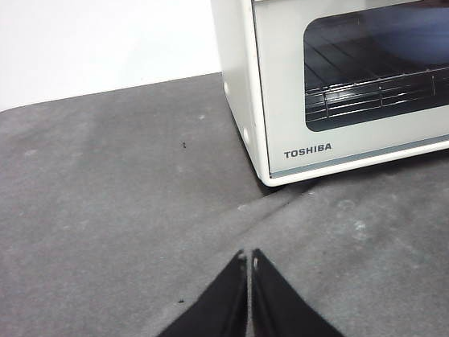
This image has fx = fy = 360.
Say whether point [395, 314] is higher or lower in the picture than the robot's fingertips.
Lower.

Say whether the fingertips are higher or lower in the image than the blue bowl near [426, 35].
Lower.

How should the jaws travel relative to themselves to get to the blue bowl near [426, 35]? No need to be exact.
141 millimetres right, 71 millimetres up, 212 millimetres forward.

